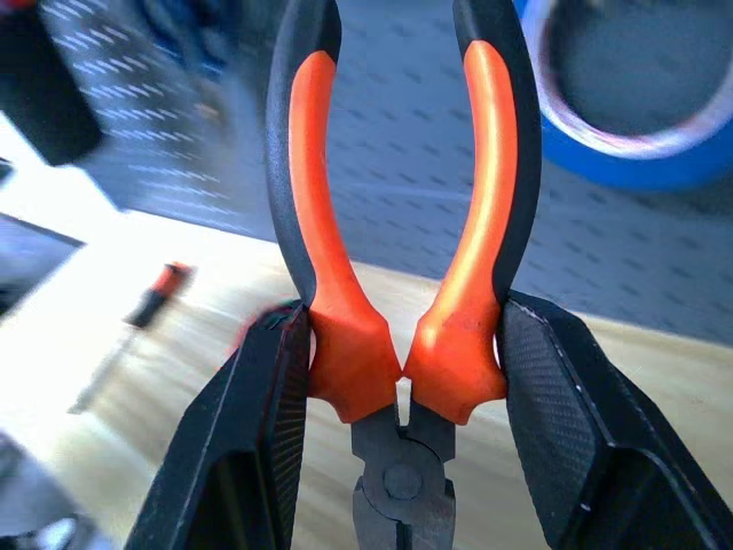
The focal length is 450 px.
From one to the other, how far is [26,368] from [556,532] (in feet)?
2.056

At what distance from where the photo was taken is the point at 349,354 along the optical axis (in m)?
0.090

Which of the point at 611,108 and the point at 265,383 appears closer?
the point at 265,383

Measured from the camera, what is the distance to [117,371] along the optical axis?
46.8 centimetres

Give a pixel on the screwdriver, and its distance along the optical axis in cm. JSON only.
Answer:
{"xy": [157, 292], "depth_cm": 50.6}

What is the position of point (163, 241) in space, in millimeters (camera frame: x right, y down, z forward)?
(-272, -46, 614)

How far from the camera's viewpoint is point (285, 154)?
0.302 feet

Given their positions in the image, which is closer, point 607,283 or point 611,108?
point 611,108

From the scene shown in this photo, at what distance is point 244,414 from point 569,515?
0.049 metres

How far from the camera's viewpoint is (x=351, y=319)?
0.090 meters

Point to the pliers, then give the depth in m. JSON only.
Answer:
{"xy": [354, 355], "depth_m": 0.090}

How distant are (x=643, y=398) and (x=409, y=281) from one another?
13.20 inches

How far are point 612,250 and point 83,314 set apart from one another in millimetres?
585

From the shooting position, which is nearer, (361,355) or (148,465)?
(361,355)

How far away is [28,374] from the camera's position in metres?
0.516

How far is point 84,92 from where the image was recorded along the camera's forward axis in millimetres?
358

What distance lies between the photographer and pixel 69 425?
0.439 m

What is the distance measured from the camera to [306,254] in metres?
0.091

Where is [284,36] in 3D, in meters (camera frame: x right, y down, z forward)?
(-0.016, -0.051, 0.095)
